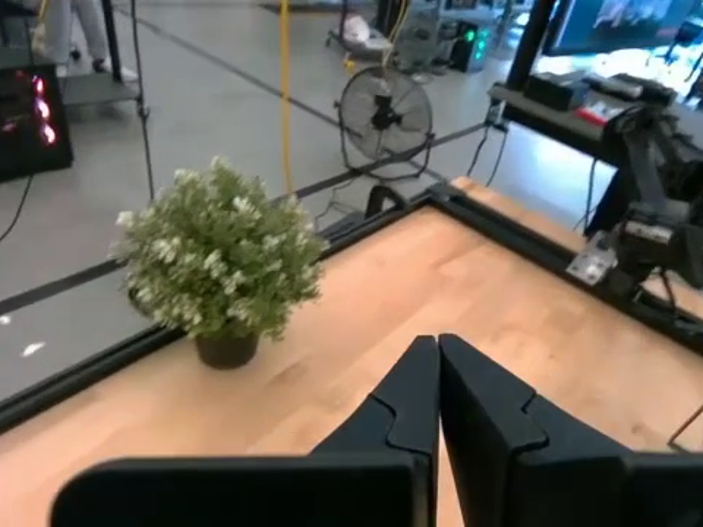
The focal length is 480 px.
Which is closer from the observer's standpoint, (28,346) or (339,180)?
(28,346)

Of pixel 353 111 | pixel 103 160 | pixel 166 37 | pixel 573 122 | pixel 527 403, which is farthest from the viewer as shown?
pixel 166 37

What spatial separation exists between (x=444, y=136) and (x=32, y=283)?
271.1 centimetres

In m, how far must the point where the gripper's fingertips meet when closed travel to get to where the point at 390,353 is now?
0.487

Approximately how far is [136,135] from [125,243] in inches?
102.41

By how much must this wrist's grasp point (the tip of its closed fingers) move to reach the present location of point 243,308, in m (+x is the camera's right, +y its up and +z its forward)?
(-0.107, -0.017, 0.292)

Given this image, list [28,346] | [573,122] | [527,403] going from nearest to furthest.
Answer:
1. [527,403]
2. [573,122]
3. [28,346]

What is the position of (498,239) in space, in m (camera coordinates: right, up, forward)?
(0.263, 0.043, 0.827)

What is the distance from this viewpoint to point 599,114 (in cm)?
102.9

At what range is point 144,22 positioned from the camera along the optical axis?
4.432 metres

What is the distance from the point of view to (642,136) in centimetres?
76.3

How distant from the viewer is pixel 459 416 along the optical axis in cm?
8.3

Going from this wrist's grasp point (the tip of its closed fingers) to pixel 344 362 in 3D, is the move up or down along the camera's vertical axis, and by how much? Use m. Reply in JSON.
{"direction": "down", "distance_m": 0.097}

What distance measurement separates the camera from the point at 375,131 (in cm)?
276.9

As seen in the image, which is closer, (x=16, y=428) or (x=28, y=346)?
(x=16, y=428)

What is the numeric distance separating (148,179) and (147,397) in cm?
213.9

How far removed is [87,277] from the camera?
71.07 inches

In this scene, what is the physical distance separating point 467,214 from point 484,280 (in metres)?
0.176

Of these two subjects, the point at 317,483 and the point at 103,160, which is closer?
the point at 317,483

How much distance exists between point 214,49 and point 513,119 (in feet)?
12.311

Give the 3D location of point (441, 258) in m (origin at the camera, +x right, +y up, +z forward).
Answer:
(0.148, 0.008, 0.764)

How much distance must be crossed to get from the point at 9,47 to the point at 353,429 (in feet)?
9.159

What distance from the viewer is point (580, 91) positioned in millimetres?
1056

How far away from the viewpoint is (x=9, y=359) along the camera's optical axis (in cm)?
149.1

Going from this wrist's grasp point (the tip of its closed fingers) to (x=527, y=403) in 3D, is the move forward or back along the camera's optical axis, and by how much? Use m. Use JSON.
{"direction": "back", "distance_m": 0.039}

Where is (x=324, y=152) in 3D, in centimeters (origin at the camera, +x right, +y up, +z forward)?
(-16.1, 68.5, 296.8)

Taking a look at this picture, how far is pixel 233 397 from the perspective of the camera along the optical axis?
19.96 inches
